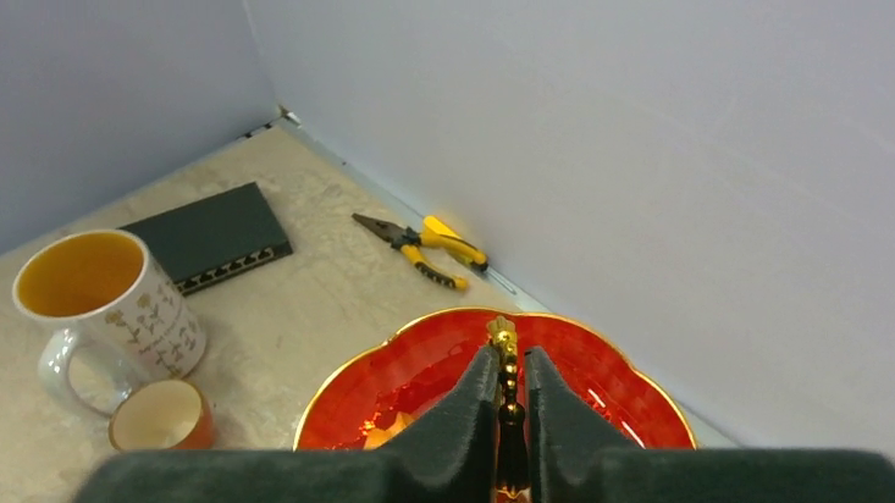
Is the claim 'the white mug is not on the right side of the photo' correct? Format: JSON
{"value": "yes"}

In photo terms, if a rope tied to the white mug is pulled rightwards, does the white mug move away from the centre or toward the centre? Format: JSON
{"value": "toward the centre"}

